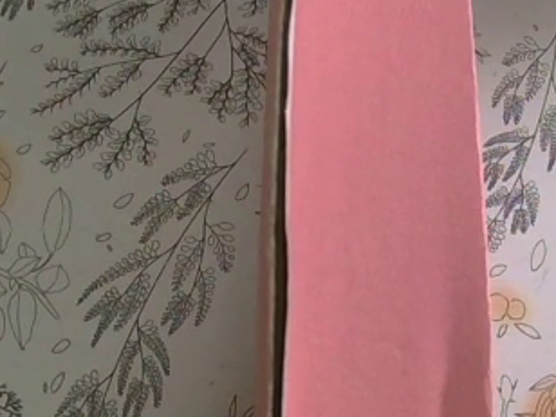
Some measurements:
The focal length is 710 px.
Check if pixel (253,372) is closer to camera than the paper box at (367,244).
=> No.
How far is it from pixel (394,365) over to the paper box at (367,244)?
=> Estimated: 0.015 m.
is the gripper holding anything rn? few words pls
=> No gripper or grasp visible
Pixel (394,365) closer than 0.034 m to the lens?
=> No.
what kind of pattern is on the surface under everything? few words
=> Line-drawn leaves and branches
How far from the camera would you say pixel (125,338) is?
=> Somewhere near 0.212 m.
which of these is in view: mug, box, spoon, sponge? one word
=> Box
